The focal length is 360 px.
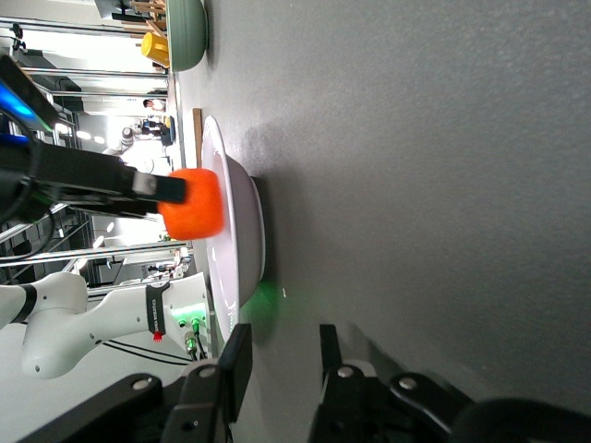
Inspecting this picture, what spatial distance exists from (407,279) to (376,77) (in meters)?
0.07

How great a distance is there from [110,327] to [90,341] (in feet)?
0.15

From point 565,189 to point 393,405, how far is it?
0.08 m

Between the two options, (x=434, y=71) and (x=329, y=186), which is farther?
(x=329, y=186)

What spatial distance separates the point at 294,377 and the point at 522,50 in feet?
0.79

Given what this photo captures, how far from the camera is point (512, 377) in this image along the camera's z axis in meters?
0.09

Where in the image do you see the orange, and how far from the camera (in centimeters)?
(192, 202), 31.9 centimeters

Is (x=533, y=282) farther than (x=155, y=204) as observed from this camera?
No

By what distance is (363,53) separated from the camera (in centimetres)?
14.0

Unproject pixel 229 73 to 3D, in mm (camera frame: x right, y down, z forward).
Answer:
(-77, -168, 401)

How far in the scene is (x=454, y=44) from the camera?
0.10 m

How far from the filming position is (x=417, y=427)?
3.91 inches

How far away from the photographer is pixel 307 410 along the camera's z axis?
237 mm

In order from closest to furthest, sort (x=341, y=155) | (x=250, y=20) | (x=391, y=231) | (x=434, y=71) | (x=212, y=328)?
(x=434, y=71) < (x=391, y=231) < (x=341, y=155) < (x=250, y=20) < (x=212, y=328)

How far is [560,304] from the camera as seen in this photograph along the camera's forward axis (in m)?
0.08

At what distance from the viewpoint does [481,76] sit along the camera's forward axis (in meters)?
0.09

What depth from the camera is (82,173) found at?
0.28m

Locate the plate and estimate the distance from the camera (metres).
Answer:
(247, 231), 0.272 metres

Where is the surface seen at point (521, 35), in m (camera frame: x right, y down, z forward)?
(0.050, -0.042, 0.080)
